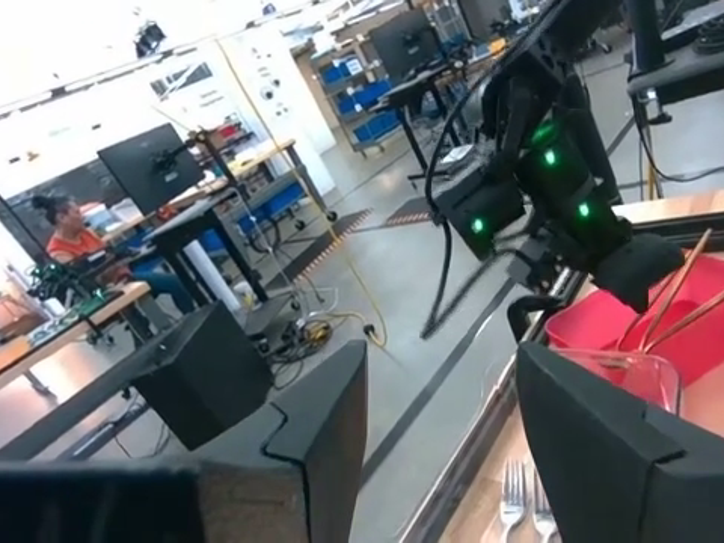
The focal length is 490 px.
Does the gap between the lens and the spot at 356,181 exceed 35 ft? Answer yes or no.

no

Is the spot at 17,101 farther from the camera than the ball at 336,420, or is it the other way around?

This photo doesn't show any ball.

Okay, the spot at 414,496 versus the spot at 537,521: which one's closer to the camera?

the spot at 537,521

Would you say the spot at 682,225 is behind the monitor at 141,163, depth-wise, from the camera's view? Answer yes or no.

no

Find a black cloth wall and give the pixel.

No black cloth wall in view, so I can't say.

